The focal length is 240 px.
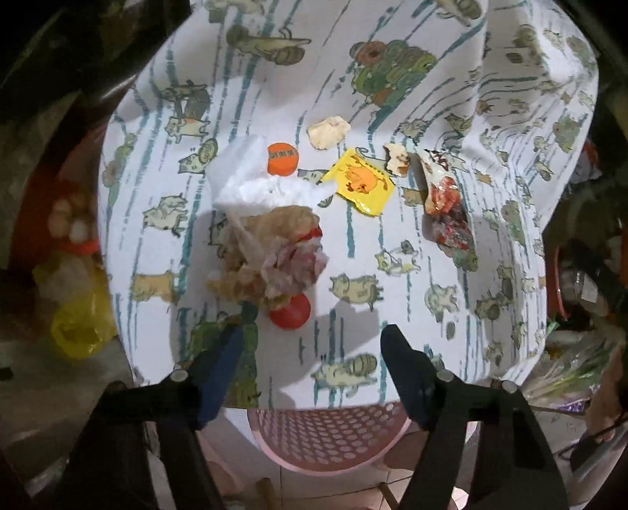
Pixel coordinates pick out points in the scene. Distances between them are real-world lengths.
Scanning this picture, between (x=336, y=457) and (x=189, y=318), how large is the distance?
319 mm

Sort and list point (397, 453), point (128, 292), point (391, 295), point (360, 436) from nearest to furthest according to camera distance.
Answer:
point (128, 292)
point (391, 295)
point (360, 436)
point (397, 453)

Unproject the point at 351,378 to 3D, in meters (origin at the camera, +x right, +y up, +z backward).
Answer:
(0.030, -0.088, -0.169)

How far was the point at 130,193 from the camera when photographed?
154 mm

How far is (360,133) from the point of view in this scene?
0.22m

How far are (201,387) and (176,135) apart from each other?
201 mm

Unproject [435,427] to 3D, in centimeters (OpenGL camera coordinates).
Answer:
(3.4, -4.6, -4.9)

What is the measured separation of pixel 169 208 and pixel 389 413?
406mm

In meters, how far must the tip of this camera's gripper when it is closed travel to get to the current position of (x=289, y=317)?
0.04

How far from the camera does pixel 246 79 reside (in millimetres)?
141

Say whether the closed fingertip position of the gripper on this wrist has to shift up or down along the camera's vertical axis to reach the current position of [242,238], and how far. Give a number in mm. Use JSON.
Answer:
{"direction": "up", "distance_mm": 48}

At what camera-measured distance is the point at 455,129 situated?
8.20 inches

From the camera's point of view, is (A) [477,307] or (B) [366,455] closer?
(A) [477,307]

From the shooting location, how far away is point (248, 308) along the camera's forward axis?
0.542 feet

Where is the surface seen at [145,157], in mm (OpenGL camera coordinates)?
(-146, 94, -159)

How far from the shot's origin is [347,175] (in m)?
0.20

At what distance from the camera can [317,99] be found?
6.98 inches

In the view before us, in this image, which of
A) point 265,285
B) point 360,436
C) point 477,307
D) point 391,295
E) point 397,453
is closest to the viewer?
point 265,285

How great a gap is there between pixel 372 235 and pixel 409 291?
59 millimetres

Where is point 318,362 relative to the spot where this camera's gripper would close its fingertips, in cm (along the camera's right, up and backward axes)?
(0.5, -3.8, -3.7)

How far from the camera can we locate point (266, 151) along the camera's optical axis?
0.482 ft

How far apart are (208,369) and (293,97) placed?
207 mm

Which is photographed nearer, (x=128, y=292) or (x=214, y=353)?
(x=214, y=353)

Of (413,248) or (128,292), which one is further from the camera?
(413,248)

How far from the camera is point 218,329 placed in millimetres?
157

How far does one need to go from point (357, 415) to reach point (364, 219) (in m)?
0.36

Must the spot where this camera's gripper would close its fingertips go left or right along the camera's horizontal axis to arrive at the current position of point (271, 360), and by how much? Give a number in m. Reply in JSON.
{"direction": "left", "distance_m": 0.029}
